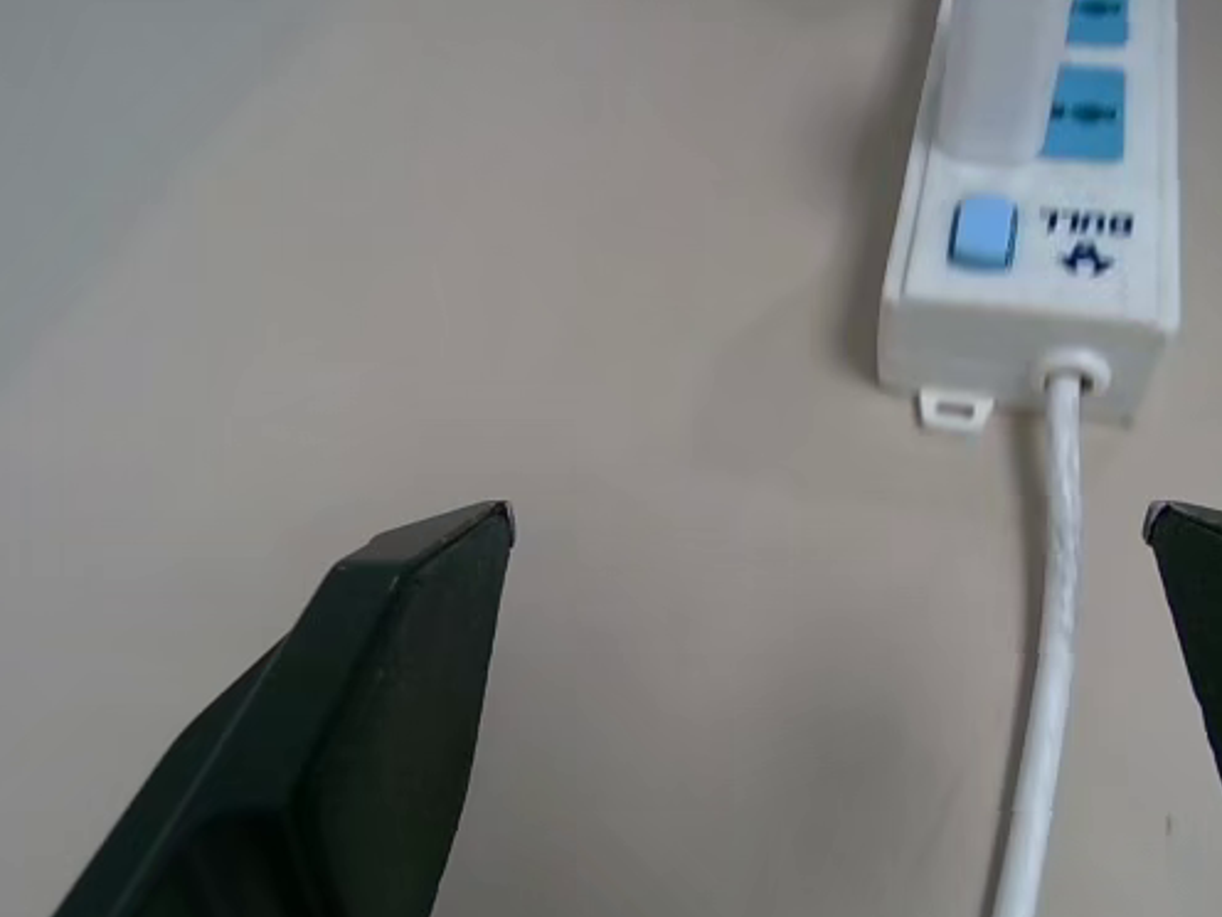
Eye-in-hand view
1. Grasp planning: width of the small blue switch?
1.3 centimeters
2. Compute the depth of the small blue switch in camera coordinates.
19.4 centimeters
